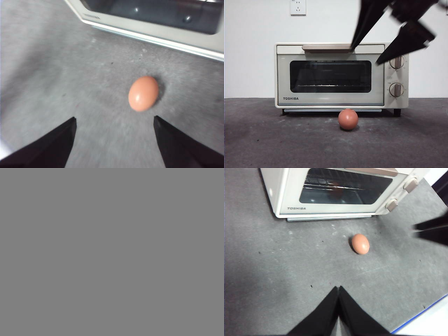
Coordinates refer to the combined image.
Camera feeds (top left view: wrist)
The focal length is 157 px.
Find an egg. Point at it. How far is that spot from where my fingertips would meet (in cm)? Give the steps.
Where the fingertips would meet: at (116, 121), depth ≈ 12.3 cm
Egg: at (143, 93), depth ≈ 24.0 cm
Ahead = object depth − fingertip depth = 24.0 − 12.3 = 11.7 cm
Right of the fingertips ≈ 4.2 cm
Down from the fingertips ≈ -1.5 cm
Distance = √(ahead² + right² + down²) = √(11.7² + 4.2² + (-1.5)²) = 12.5 cm
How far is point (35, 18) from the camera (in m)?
0.472
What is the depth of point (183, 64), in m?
0.269
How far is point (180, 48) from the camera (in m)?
0.259
